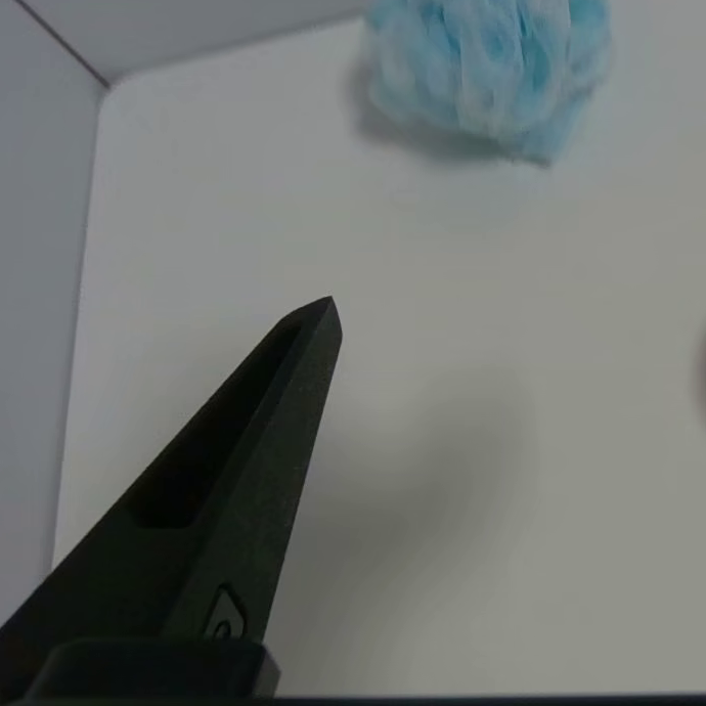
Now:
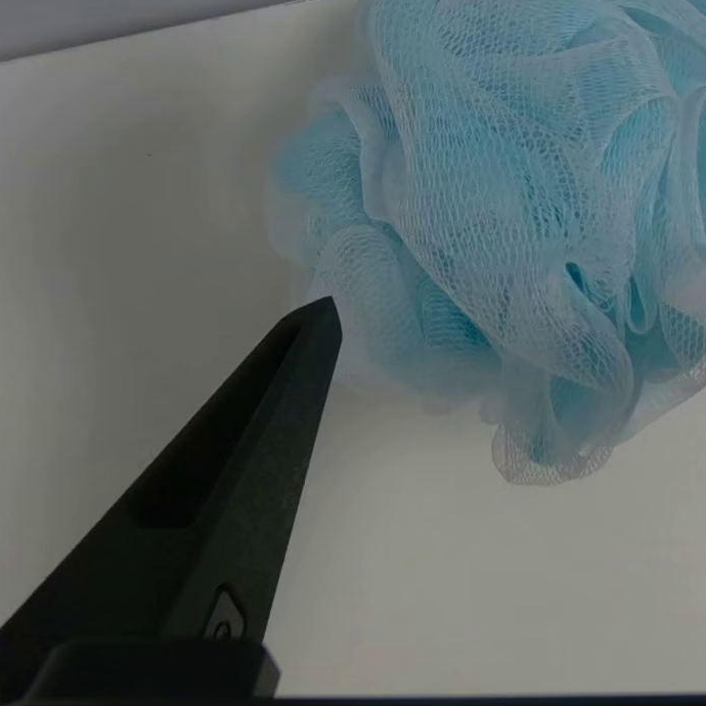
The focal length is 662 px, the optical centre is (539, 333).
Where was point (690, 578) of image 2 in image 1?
[587, 273]
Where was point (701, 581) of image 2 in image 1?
[594, 274]
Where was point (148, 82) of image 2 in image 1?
[285, 54]
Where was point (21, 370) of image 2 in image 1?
[189, 196]
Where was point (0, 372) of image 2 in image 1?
[177, 198]
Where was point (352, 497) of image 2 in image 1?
[378, 245]
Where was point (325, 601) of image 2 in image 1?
[356, 304]
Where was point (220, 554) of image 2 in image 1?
on the gripper
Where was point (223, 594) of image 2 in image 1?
on the gripper
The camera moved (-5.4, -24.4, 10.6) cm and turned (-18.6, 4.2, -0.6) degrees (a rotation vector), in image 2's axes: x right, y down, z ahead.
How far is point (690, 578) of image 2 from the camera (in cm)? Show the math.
In image 1: (587, 273)
Lens distortion: small
With the camera's turn undone = (587, 273) rotated by (18.6, -4.2, 0.6) degrees = (542, 42)
Disparity in y = 42 - 578 = -536 px
Pixels from centre = 42 - 333 = -291 px
Depth = (focal length * move down - pixels from centre * move ahead) / disparity = (662 * (-24.4) - (-291) * 10.6) / (-536) = (-16152.8 - (-3084.6)) / (-536) = -13068.2 / (-536) = 24.4 cm
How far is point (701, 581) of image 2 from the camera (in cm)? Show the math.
In image 1: (594, 274)
Lens distortion: small
With the camera's turn undone = (594, 274) rotated by (18.6, -4.2, 0.6) degrees = (549, 43)
Disparity in y = 43 - 581 = -538 px
Pixels from centre = 43 - 333 = -290 px
Depth = (focal length * move down - pixels from centre * move ahead) / disparity = (662 * (-24.4) - (-290) * 10.6) / (-538) = (-16152.8 - (-3074)) / (-538) = -13078.8 / (-538) = 24.3 cm
